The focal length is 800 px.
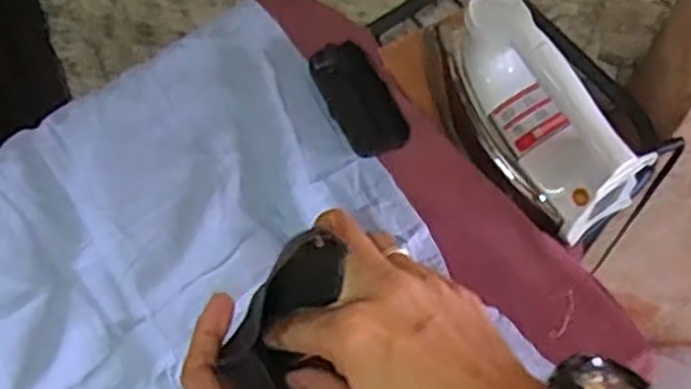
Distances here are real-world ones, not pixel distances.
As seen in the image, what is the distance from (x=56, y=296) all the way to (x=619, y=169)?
0.45 m

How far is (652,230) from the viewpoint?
85.9 cm

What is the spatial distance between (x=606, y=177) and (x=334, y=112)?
232 millimetres

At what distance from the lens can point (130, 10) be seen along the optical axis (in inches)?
39.27

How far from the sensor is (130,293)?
61.0cm

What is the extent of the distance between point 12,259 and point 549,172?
1.423 feet

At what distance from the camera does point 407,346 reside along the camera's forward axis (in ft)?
1.04

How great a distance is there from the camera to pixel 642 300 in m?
1.01

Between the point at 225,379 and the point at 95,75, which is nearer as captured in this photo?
the point at 225,379

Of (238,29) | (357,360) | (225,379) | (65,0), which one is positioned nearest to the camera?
(357,360)

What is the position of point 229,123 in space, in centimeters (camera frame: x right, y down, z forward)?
(-9.8, -6.0, 67.6)

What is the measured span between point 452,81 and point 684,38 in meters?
0.23

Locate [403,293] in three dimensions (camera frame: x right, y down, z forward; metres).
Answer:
(0.024, 0.040, 0.328)

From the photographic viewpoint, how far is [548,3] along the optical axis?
2.697ft

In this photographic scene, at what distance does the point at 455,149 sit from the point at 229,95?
0.664 ft

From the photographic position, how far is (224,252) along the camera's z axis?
63.4 cm

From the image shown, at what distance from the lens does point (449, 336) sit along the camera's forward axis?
32.1 centimetres

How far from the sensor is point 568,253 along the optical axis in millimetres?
671

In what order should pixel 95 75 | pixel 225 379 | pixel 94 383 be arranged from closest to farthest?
pixel 225 379, pixel 94 383, pixel 95 75

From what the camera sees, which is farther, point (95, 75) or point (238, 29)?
point (95, 75)

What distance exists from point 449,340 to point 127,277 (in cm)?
36.0

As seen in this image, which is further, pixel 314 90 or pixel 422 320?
pixel 314 90

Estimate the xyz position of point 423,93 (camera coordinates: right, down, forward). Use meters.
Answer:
(0.074, -0.095, 0.749)
